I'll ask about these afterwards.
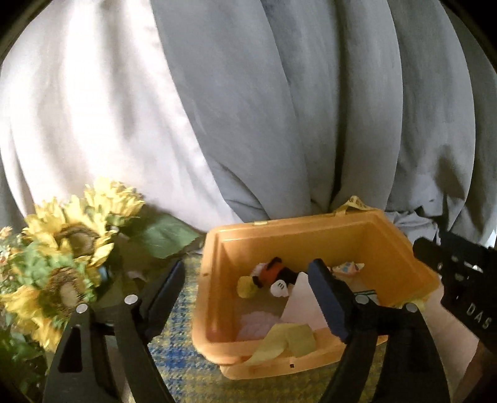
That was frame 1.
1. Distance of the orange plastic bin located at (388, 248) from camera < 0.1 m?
no
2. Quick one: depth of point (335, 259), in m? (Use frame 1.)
0.317 m
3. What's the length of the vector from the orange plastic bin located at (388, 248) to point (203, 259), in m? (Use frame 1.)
0.276 m
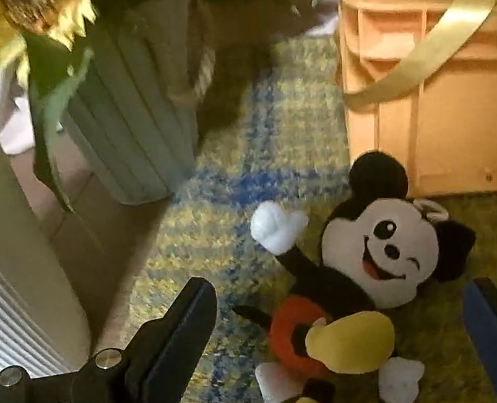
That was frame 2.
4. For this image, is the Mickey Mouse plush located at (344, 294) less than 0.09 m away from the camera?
no
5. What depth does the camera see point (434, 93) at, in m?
0.204 m
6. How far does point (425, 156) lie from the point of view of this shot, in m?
0.237 m
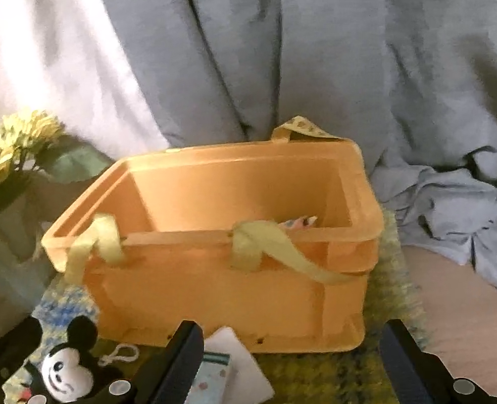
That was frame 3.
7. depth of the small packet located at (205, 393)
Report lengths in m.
0.214 m
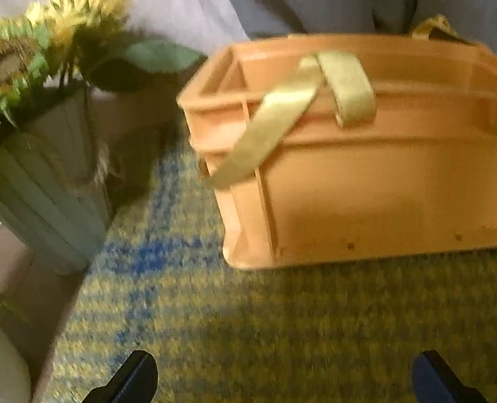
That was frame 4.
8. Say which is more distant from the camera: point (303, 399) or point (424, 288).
point (424, 288)
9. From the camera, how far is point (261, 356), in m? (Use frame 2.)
0.194 m
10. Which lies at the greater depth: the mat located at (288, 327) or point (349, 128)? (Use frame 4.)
the mat located at (288, 327)
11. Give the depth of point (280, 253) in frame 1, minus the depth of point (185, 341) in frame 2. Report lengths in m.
0.207 m
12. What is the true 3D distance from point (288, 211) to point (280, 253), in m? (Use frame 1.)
0.068 m
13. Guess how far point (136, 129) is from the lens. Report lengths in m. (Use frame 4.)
0.406 m
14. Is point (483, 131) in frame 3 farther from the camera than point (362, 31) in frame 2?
yes
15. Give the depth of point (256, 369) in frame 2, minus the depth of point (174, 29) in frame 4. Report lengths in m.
-0.148 m
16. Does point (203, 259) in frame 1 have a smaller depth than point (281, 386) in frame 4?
no
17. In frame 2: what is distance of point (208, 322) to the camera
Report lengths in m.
0.108 m
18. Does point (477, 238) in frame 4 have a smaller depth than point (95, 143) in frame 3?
yes
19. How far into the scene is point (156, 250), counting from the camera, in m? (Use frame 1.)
0.231 m
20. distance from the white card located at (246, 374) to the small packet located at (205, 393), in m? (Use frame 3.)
0.047 m
